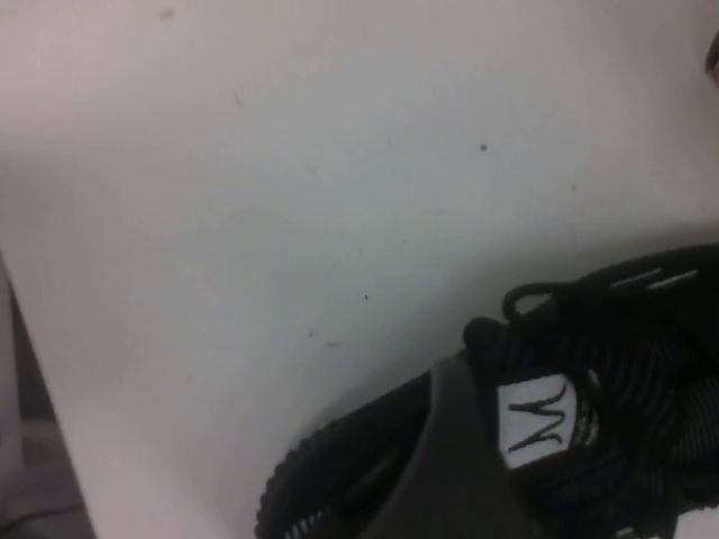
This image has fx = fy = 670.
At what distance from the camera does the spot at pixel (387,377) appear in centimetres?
about 30.5 cm
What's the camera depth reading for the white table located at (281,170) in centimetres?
about 35.1 cm
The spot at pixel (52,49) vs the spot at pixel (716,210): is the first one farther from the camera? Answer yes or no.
yes
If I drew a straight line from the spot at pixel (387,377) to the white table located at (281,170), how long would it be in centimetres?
about 12.3 cm
